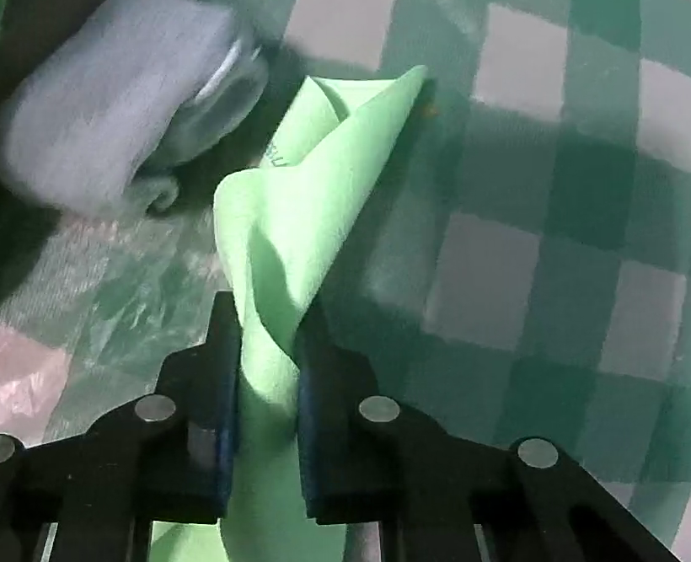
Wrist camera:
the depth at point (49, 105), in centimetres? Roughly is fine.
10 centimeters
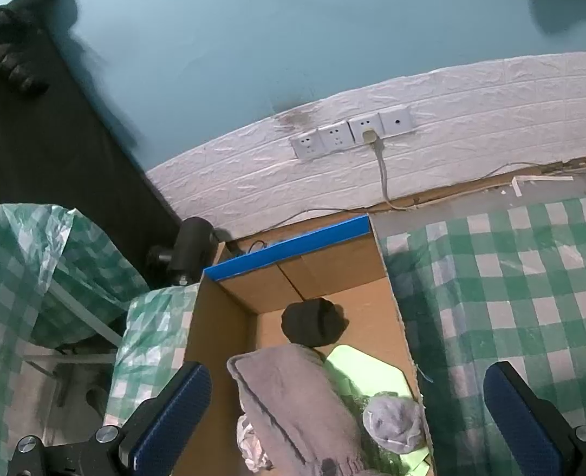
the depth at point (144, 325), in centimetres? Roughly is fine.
53 centimeters
